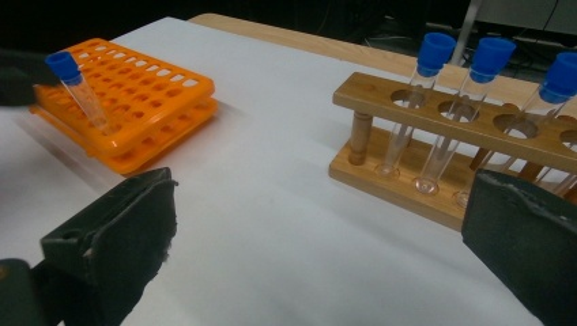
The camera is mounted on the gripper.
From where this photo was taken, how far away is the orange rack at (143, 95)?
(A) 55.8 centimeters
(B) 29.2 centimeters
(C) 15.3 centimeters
(B) 29.2 centimeters

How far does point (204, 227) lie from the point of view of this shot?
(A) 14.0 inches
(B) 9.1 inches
(B) 9.1 inches

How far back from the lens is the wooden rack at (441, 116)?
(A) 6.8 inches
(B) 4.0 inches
(A) 6.8 inches

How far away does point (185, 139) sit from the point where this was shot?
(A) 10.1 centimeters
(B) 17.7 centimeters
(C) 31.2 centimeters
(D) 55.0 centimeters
(C) 31.2 centimeters

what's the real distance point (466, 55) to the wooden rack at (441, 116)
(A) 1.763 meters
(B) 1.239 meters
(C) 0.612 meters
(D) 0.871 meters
(A) 1.763 meters

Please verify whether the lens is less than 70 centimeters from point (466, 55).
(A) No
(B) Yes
(A) No

